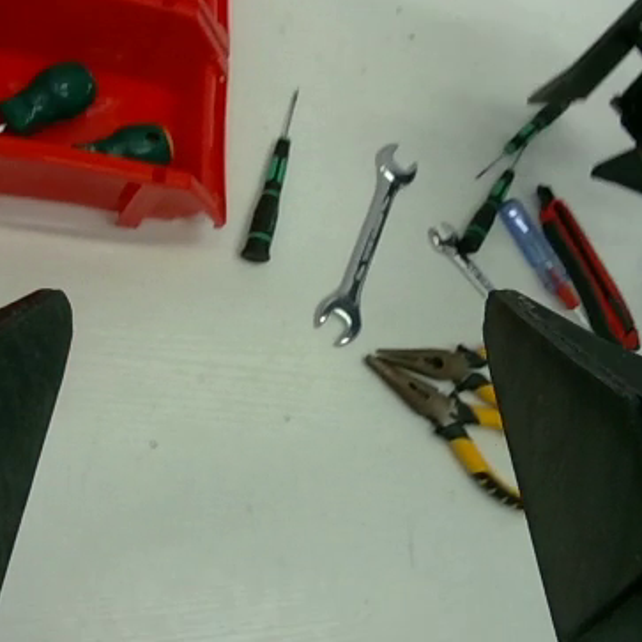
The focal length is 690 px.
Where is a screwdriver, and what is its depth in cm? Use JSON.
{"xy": [62, 89], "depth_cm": 40.1}
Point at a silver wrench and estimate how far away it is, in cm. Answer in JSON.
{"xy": [342, 305], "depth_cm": 47.3}
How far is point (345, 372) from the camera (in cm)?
46.1
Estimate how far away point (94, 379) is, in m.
0.389
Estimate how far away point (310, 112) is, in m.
0.520
